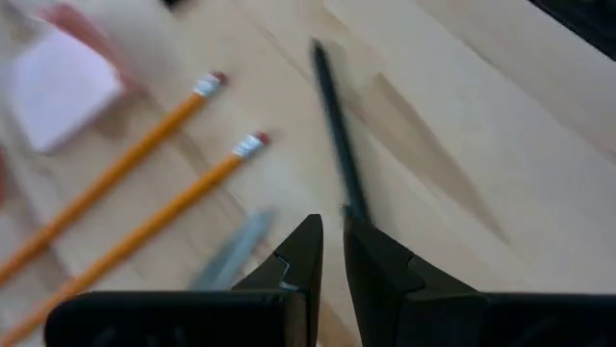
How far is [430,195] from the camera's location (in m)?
0.163

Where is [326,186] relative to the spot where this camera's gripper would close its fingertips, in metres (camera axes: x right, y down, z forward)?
(-0.001, -0.014, 0.059)

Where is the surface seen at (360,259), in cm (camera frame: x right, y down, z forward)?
(1.3, 2.2, 8.1)

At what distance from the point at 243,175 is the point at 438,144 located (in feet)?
0.357

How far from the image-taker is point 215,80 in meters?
0.190

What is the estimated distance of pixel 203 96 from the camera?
188 millimetres

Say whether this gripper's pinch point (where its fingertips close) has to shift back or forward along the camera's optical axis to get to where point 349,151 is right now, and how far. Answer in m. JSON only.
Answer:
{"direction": "forward", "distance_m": 0.059}

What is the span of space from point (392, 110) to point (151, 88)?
0.149m

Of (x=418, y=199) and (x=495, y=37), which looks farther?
(x=495, y=37)

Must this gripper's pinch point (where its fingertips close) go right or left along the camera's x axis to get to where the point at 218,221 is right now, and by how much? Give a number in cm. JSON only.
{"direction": "left", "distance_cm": 5.9}

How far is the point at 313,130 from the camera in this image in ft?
0.583

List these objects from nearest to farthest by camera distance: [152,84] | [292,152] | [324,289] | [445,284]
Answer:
[445,284] < [324,289] < [292,152] < [152,84]

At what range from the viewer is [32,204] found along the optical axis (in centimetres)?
18.1

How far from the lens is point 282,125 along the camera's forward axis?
7.09 inches

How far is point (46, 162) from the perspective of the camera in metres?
0.187

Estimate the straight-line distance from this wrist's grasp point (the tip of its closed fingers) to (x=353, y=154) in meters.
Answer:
0.068

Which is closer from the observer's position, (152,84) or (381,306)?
(381,306)

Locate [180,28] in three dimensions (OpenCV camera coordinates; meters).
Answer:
(-0.086, -0.098, 0.205)

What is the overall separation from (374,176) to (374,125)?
30 millimetres

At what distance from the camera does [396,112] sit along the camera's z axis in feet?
0.579

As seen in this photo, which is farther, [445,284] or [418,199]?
[418,199]

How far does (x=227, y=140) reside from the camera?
181 millimetres

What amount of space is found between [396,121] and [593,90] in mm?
109

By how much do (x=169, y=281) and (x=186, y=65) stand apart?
131 millimetres

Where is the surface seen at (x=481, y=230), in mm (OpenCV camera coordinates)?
(86, 27, 155)

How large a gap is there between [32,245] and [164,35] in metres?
0.148

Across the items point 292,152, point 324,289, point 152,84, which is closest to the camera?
point 324,289
